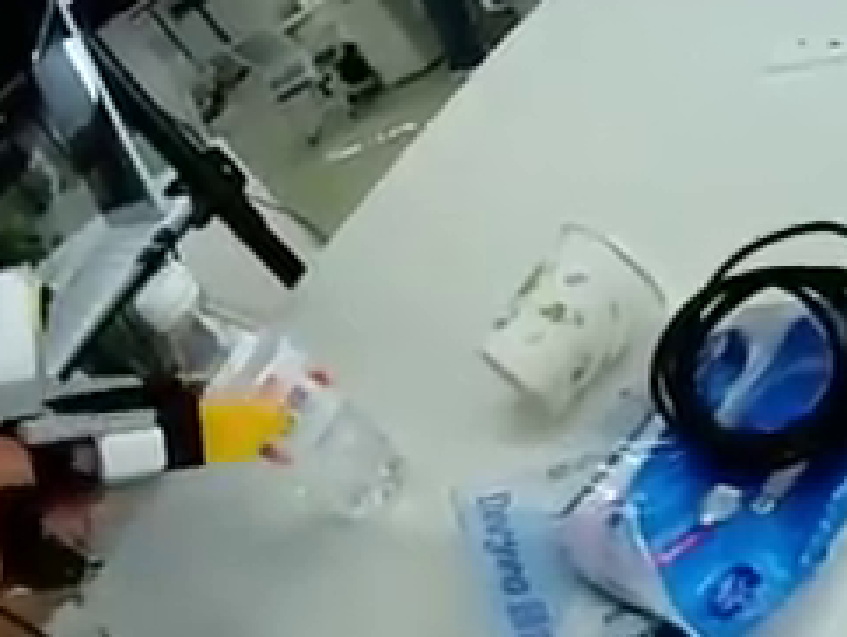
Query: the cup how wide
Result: 0.060 m
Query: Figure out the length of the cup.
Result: 0.085 m
